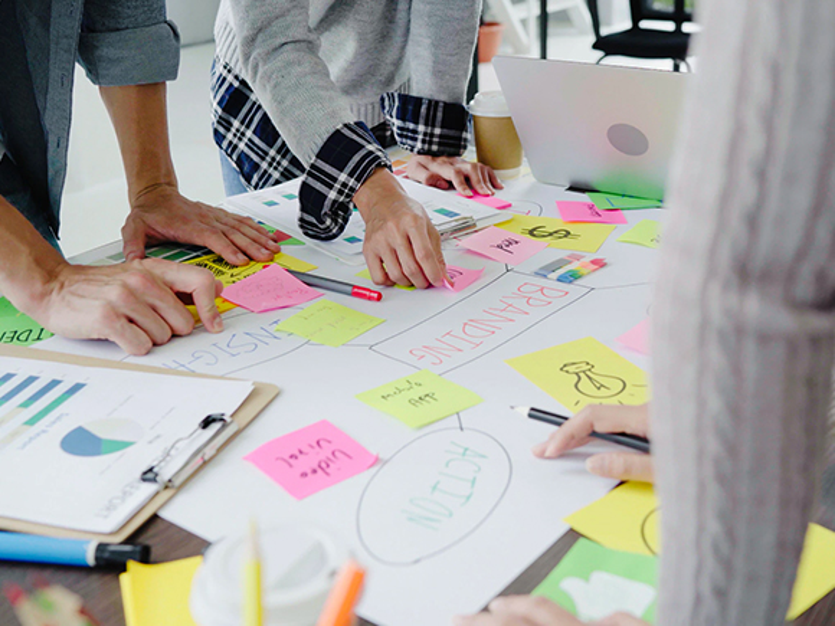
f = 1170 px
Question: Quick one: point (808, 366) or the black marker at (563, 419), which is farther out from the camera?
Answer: The black marker at (563, 419).

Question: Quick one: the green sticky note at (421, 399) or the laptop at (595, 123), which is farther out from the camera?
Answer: The laptop.

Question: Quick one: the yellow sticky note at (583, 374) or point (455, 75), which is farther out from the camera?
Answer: Point (455, 75).

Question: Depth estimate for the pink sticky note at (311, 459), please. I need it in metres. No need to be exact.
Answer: 0.91 metres.

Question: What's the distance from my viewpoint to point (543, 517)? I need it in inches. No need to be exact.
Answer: 33 inches.

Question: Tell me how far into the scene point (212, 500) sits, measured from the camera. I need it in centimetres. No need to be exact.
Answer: 87 centimetres.

